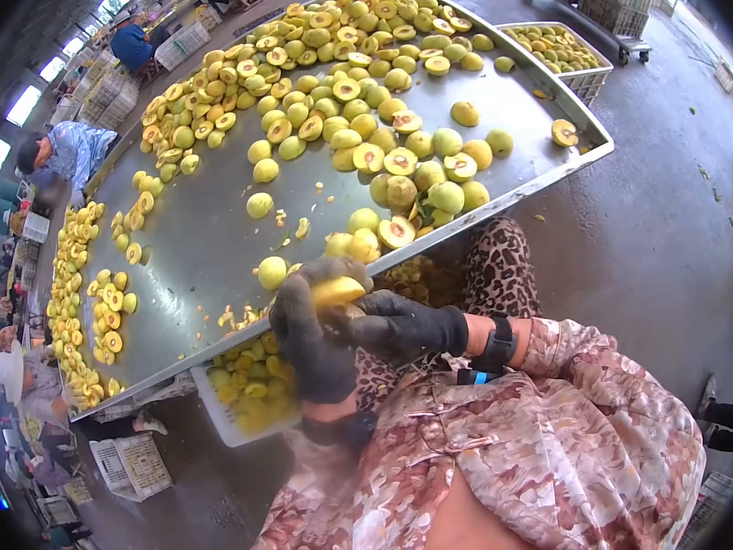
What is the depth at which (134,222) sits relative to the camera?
0.633 metres

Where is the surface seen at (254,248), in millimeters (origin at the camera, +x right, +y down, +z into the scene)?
(-237, -55, 561)

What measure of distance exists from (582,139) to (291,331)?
0.742 meters

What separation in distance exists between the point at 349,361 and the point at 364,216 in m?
0.286

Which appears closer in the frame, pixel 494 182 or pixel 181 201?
pixel 494 182

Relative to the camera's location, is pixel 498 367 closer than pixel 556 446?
No

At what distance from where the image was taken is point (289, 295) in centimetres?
24.2

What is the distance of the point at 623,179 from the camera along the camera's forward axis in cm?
77.9

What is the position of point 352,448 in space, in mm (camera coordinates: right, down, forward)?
(-16, 192, 269)

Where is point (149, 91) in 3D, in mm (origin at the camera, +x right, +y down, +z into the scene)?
(-1895, -1587, 1487)

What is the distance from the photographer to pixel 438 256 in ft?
2.502

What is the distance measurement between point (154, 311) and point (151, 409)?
0.962 metres

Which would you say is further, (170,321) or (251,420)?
(251,420)

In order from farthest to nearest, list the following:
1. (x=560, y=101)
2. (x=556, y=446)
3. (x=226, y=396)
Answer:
1. (x=226, y=396)
2. (x=560, y=101)
3. (x=556, y=446)

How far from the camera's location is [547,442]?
0.450 ft

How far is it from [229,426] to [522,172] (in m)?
0.988

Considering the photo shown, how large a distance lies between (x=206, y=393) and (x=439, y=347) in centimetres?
73.7

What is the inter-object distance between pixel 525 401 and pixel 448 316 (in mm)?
128

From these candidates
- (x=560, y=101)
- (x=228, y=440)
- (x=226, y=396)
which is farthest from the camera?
(x=226, y=396)

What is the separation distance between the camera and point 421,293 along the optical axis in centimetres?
72.6

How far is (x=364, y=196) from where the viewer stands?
52.6cm

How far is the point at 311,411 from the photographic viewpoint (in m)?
0.285

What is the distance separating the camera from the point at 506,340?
28.2 cm
